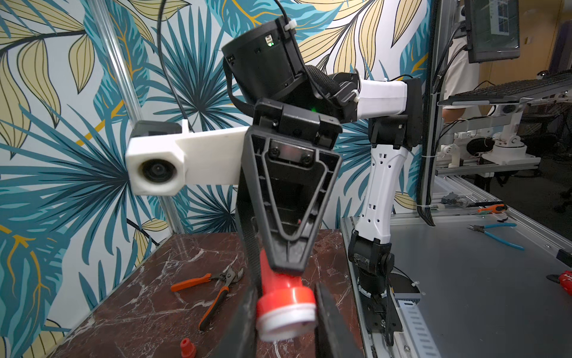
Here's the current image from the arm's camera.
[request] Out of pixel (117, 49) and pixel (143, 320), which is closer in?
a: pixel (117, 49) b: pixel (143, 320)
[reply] b
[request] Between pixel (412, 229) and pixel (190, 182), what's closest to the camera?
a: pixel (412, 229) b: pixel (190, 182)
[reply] b
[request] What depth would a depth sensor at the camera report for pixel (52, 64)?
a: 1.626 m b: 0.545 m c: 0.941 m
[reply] b
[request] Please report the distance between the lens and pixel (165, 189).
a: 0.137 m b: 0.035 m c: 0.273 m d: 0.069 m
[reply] a
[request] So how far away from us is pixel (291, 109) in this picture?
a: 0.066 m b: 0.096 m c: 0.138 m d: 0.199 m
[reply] c
